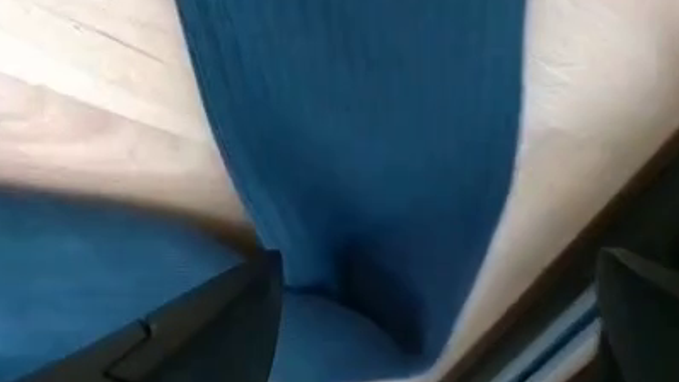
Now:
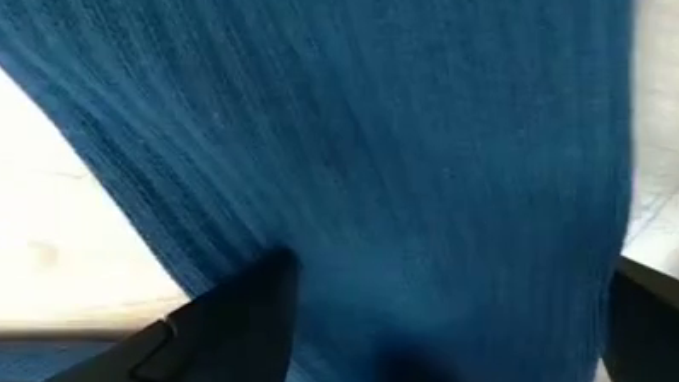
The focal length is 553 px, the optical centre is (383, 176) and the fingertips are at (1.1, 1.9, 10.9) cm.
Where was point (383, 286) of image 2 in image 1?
[349, 173]
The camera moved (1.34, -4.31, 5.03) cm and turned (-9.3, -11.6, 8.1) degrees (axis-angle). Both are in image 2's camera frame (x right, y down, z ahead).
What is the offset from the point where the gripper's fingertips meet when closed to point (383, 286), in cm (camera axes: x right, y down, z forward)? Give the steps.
Same point in image 1: (349, 173)
Lens distortion: small
Without the rotation = (349, 173) rotated by (9.3, 11.6, -8.1) degrees = (455, 79)
Parallax in y = 79 - 286 = -207 px
Pixels from centre = 79 - 176 = -97 px
Depth = (focal length * move down - pixels from centre * move ahead) / parallax = (553 * (-4.31) - (-97) * 5.03) / (-207) = (-2383.43 - (-487.91)) / (-207) = -1895.52 / (-207) = 9.2 cm
Right of the camera = (x - centre x) * depth / focal length = (383 - 383) * 9.2 / 553 = 0.0 cm
Down from the camera = (y - centre y) * depth / focal length = (286 - 176) * 9.2 / 553 = 1.8 cm
Offset = (right, down, depth) - fingertips = (0.0, 1.8, 9.2) - (1.1, 1.9, 10.9) = (-1.1, -0.1, -1.7) cm
Between the fingers? yes
